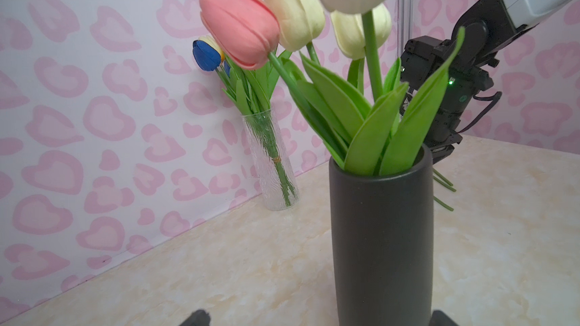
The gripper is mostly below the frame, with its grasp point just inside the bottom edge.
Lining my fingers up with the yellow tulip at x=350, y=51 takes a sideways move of 26 millimeters to the right.
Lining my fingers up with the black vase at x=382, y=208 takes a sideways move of 42 millimeters to the right.
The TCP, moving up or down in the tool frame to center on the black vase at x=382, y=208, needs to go 18 millimeters up.
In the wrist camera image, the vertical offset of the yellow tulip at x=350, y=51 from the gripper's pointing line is 99 millimeters up.
